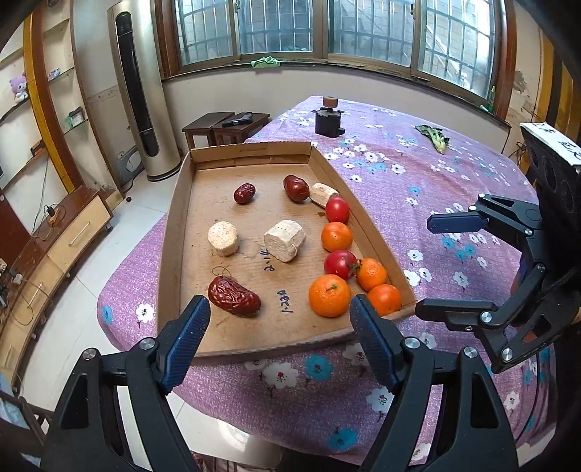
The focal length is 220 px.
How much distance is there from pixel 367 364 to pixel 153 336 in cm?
19.4

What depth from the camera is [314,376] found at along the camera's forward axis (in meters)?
0.151

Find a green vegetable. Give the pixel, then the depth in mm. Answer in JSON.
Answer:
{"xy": [433, 136], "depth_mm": 468}

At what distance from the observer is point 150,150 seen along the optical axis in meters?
1.579

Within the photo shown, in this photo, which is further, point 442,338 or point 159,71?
point 159,71

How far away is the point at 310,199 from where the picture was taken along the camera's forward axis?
11.77 inches

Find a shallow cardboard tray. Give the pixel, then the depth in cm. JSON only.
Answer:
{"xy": [174, 232], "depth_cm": 21.6}

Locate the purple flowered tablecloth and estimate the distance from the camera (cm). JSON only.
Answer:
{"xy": [417, 182], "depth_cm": 34.1}

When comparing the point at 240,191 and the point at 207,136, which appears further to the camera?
the point at 207,136

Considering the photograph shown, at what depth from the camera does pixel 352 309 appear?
4.41 inches

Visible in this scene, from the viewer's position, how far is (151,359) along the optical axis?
0.063m

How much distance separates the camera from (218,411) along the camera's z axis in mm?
140

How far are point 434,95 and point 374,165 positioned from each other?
1.217 metres

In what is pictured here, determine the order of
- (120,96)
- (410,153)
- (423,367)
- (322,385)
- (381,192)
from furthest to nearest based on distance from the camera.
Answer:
(120,96), (410,153), (381,192), (322,385), (423,367)

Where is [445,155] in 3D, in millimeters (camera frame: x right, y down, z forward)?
(420, -209, 425)

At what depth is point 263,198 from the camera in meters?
0.293

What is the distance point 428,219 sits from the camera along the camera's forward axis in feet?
0.556

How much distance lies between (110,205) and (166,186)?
22.01 inches

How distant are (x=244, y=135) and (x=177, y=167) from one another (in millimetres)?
916

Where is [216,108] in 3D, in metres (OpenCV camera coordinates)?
(-0.516, -1.056, 1.555)
